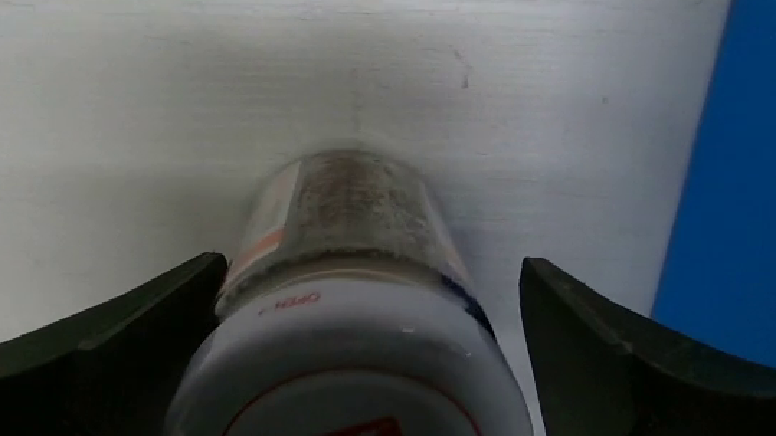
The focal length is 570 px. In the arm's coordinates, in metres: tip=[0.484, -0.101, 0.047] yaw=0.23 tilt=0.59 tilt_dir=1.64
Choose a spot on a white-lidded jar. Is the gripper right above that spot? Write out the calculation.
White-lidded jar: at (349, 412)
Going straight down, the gripper lands at: (370, 269)
Gap right in the picture ~ -0.007 m
Gap up in the picture ~ 0.006 m, ignoring height (the point only appears below the landing spot because of the viewpoint)
Picture right, in the arm's axes = (cos(yaw), sin(yaw)) = (cos(0.23), sin(0.23)) = (0.974, 0.228)
Picture up, in the arm's axes = (-sin(yaw), cos(yaw)) = (-0.228, 0.974)
Move = gap right * picture right + gap up * picture up = -0.007 * (0.974, 0.228) + 0.006 * (-0.228, 0.974) = (-0.008, 0.004) m
Goal = tip + move = (0.484, -0.101) + (-0.008, 0.004) = (0.476, -0.097) m
Distance to move = sqrt((-0.008)**2 + 0.004**2) = 0.009 m
Lined up (within 0.02 m)? 0.009 < 0.02, so yes
